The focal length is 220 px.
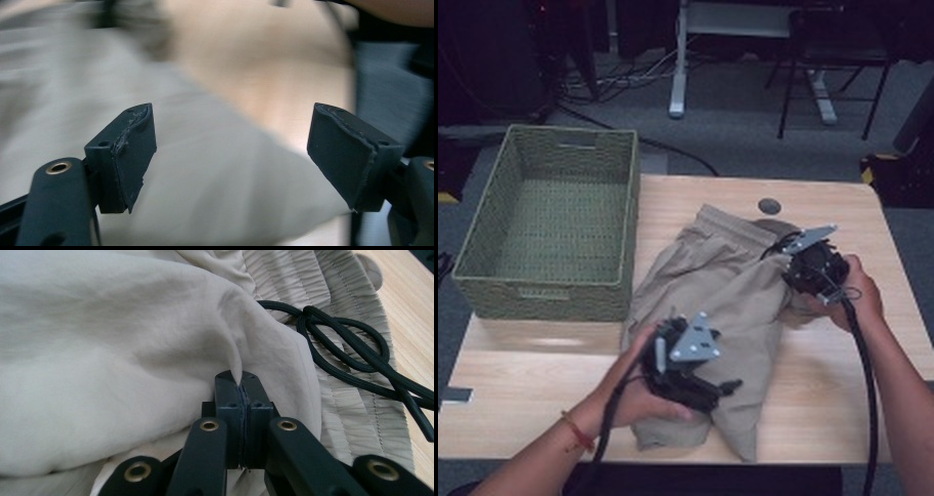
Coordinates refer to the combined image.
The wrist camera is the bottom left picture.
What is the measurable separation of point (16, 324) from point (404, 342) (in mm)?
317

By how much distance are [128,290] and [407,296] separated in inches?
11.95

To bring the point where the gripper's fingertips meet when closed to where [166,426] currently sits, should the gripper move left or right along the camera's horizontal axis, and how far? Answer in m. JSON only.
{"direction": "left", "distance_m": 0.035}

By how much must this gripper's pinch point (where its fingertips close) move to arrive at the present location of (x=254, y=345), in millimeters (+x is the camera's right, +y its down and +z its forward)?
(12, -22, 9)

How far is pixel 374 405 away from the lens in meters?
0.175

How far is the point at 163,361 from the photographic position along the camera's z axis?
11.9 cm

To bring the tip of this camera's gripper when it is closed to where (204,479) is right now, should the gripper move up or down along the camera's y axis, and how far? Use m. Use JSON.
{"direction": "down", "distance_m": 0.017}

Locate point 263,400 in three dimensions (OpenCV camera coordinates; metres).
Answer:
(0.017, 0.010, 0.082)

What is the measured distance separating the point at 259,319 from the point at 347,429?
0.396ft

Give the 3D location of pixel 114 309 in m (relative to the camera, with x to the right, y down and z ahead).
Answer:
(-0.050, -0.031, 0.108)

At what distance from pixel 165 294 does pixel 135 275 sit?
0.052 feet

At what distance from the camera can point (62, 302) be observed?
0.327ft

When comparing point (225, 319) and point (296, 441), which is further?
point (225, 319)

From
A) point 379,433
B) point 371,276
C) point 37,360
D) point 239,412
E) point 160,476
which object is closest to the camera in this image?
point 160,476

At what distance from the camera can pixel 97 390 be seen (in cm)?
10.8

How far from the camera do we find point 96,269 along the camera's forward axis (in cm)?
9.9

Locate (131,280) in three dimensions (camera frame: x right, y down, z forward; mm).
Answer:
(-39, -42, 100)

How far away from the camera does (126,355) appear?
119 millimetres

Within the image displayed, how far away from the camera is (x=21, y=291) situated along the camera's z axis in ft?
0.306

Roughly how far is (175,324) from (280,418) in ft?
0.230

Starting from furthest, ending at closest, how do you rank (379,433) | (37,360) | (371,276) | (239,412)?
(371,276) > (379,433) > (37,360) > (239,412)

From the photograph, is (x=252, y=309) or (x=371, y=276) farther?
(x=371, y=276)

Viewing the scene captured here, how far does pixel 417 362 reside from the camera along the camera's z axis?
230 mm

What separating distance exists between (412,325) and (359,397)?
0.143 m

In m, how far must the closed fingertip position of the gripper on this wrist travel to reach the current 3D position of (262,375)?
0.021

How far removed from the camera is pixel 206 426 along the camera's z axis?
0.236 feet

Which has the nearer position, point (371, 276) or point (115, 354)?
point (115, 354)
